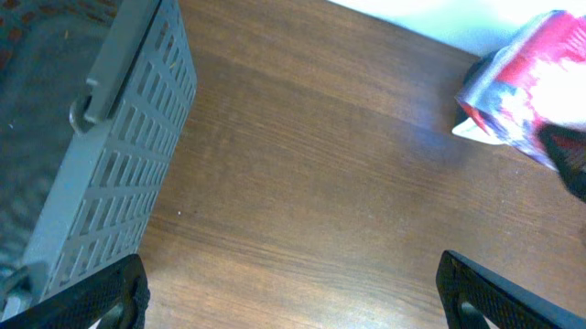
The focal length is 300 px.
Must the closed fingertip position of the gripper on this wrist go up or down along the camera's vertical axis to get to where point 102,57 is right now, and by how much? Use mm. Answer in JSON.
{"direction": "up", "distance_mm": 96}

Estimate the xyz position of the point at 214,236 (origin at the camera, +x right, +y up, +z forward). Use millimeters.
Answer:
(-115, -102, 427)

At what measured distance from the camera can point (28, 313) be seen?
63 millimetres

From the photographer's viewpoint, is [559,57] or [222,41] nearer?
[559,57]

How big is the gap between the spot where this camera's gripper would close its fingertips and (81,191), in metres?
0.135

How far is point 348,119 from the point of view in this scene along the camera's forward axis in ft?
1.518

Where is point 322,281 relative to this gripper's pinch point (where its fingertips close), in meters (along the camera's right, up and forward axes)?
(0.042, -0.136, 0.339)

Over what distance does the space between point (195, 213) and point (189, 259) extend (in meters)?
0.065

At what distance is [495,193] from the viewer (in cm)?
47.2

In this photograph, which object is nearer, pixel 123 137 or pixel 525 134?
pixel 123 137

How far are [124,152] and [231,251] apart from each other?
0.246 metres

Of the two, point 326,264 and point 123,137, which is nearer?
point 123,137

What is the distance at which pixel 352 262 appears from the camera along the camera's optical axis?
1.447 feet

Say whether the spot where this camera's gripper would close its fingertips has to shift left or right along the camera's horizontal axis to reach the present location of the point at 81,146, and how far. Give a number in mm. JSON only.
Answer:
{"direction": "left", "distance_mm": 120}

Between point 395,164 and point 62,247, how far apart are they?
16.42 inches

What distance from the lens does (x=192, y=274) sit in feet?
1.375

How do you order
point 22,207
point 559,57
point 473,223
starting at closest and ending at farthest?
point 559,57
point 22,207
point 473,223

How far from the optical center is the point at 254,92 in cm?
45.3

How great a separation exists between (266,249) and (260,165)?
0.404ft

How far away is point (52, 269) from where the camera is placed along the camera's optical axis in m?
0.151

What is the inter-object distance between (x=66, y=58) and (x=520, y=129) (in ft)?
1.994

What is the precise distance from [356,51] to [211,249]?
0.376m

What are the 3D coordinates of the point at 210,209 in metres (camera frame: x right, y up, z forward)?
(-0.123, -0.064, 0.430)

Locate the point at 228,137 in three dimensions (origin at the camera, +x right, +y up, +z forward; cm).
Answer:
(-9.9, 4.2, 44.3)

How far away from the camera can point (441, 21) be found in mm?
451

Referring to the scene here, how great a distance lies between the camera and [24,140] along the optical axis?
40.4 centimetres

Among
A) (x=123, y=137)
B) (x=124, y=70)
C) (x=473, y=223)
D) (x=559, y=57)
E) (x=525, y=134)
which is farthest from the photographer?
(x=473, y=223)
